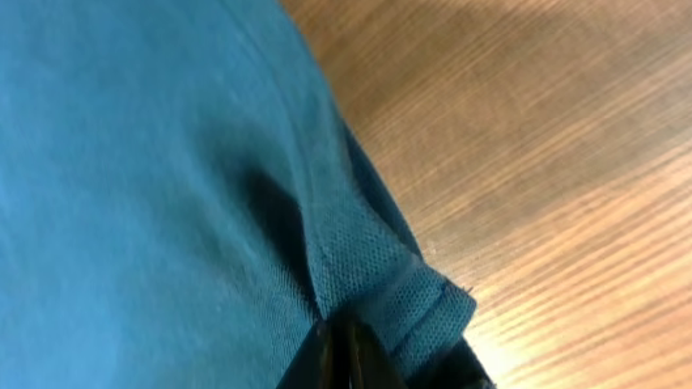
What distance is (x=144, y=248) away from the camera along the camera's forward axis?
190 mm

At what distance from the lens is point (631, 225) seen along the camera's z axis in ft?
0.520

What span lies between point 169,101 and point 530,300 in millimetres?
172

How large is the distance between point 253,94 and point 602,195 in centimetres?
13.8

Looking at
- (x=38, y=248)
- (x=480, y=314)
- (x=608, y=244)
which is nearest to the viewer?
(x=608, y=244)

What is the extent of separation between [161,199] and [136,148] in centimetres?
2.4

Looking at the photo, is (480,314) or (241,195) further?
(480,314)

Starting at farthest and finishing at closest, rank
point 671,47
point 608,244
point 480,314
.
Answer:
point 480,314
point 608,244
point 671,47

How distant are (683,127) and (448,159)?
8.1 cm

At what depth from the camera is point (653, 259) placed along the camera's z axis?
0.159 meters

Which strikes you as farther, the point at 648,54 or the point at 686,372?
the point at 686,372

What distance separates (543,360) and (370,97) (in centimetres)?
13.6

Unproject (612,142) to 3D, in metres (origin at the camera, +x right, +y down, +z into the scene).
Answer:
(0.097, -0.019, 0.152)

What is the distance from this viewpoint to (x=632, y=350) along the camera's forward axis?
0.171 meters

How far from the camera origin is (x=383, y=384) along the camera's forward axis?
0.212 feet

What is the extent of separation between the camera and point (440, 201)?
0.179 meters

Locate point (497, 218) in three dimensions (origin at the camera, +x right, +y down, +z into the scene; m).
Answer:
(0.062, 0.010, 0.174)

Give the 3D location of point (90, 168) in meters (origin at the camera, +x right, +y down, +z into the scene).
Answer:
(-0.114, -0.012, 0.189)

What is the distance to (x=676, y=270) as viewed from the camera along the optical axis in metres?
0.158

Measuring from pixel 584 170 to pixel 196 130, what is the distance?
15.1 centimetres

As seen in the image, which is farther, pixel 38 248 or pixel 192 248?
pixel 38 248

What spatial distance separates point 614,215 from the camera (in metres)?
0.159

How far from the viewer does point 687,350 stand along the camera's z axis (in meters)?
0.164
